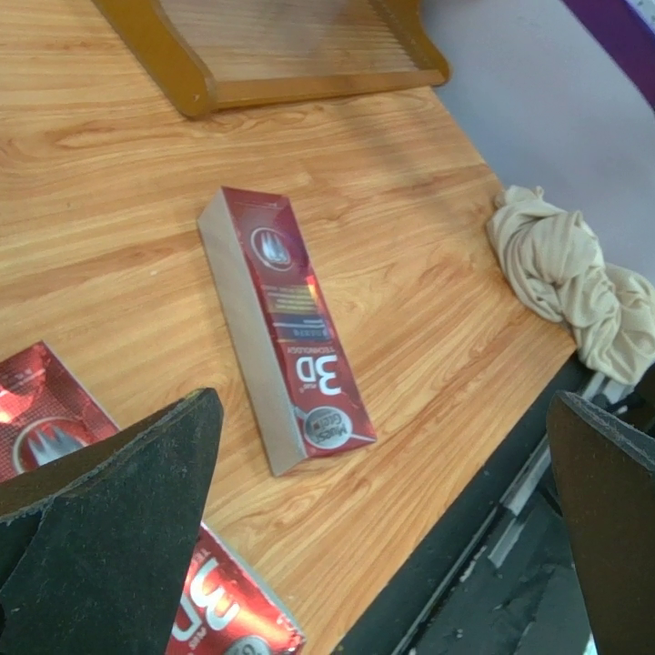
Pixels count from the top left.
Input: How far sideways must you move the gripper to be aligned with the red cartons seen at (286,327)? (Unit: inches)
Output: left by 2.5 inches
Input: How far forward must the end effector still travel before its fingertips draw level with the red cartons? (Unit: inches)
Output: 6.3 inches
